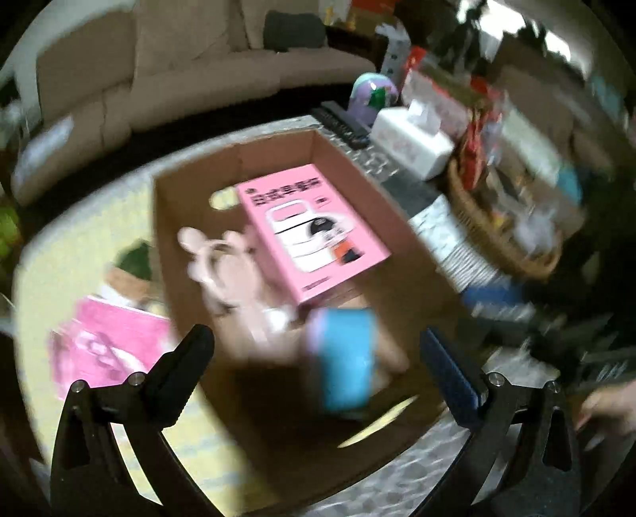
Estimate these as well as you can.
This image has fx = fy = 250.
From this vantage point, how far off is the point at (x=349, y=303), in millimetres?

Roughly 308mm.

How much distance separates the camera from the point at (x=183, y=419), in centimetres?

Roughly 20.8cm.

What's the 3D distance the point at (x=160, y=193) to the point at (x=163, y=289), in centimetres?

Roughly 11.6cm.

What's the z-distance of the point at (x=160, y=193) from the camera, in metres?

Roughly 0.202m.

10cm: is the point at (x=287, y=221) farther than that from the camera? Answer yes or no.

Yes.

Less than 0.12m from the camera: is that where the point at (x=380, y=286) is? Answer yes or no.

No.

